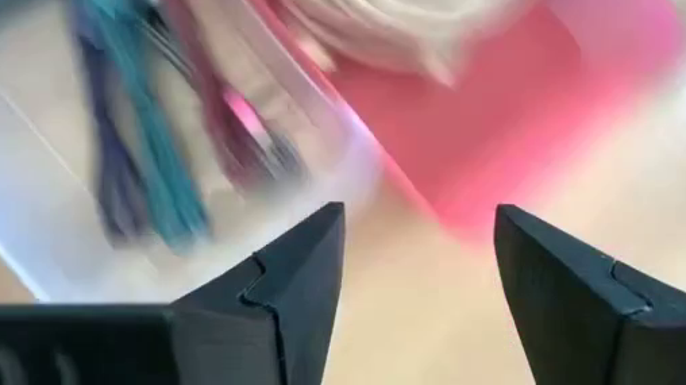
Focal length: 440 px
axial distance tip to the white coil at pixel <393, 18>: 14 cm
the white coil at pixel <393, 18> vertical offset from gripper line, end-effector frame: Up by 4 cm
